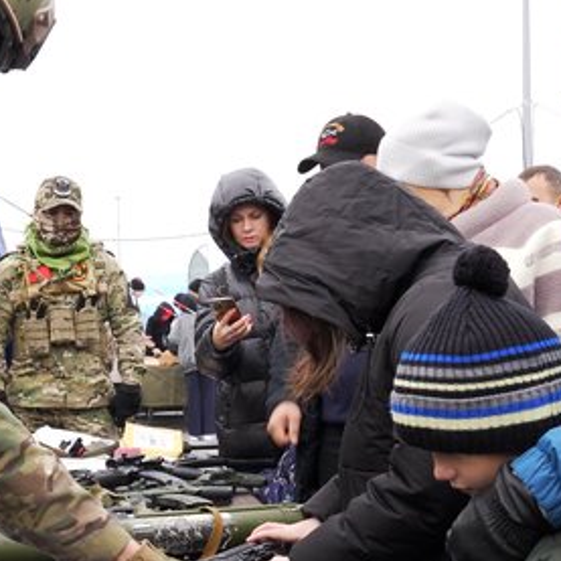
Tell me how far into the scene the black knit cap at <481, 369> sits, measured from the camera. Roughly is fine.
1.7 m
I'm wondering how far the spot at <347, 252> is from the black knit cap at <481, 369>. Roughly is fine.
0.5 m
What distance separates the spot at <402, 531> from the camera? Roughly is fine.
2.0 m
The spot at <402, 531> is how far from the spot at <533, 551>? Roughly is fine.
0.4 m
